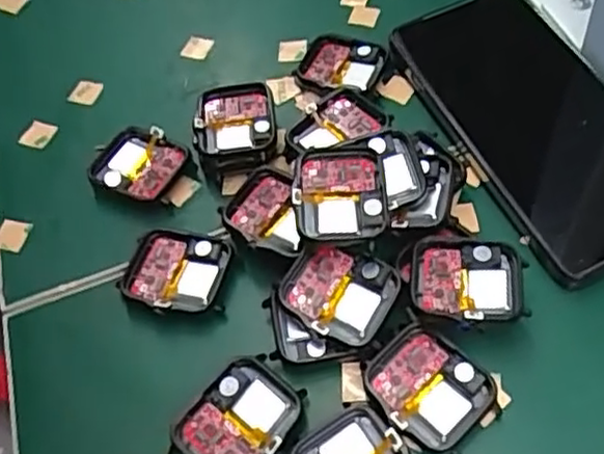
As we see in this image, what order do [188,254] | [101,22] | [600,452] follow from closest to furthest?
1. [600,452]
2. [188,254]
3. [101,22]

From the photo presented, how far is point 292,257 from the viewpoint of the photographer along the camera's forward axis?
0.965ft

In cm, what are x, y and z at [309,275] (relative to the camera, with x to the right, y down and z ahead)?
(0.3, 1.9, 28.8)

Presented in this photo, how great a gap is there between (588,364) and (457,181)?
3.58 inches

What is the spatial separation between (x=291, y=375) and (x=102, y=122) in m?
0.174

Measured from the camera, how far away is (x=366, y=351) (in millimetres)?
277

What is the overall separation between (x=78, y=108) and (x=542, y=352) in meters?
0.265

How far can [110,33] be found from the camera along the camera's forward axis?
47.5 centimetres

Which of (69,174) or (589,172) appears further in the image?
(589,172)

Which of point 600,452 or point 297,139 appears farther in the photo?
point 297,139

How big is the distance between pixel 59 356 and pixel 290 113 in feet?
0.518

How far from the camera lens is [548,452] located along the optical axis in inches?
10.19

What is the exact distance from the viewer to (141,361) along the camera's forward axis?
1.023 feet

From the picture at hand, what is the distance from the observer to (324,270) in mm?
288

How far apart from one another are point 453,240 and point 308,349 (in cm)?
7.3

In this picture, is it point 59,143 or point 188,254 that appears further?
point 59,143

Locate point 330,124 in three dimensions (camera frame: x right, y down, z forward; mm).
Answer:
(14, -49, 333)

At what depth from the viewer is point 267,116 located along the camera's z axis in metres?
0.338

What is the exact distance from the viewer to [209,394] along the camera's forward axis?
0.917 ft

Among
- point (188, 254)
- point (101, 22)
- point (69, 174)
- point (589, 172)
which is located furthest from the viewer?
point (101, 22)

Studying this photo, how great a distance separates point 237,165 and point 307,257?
67mm

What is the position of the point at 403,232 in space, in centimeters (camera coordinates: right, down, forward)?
(4.2, 0.2, 29.3)

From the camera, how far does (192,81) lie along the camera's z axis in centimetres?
38.3
